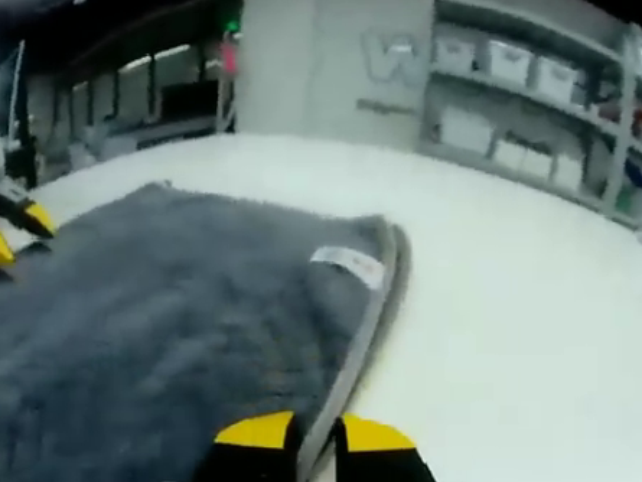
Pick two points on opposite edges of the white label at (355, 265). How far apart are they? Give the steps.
True span: about 5.3 cm
Edge pixels: (319, 248), (383, 279)
Apparent span = sqrt((383 - 319)^2 + (279 - 248)^2) = 71 px
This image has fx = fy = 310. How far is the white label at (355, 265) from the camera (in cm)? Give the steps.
Distance = focal length * true span / apparent span = 310 * 5.3 / 71 = 23.1 cm
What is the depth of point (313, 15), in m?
1.923
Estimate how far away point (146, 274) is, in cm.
20.2
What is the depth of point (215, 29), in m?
2.745
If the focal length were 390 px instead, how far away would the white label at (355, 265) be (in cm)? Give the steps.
Distance = focal length * true span / apparent span = 390 * 5.3 / 71 = 29.1 cm
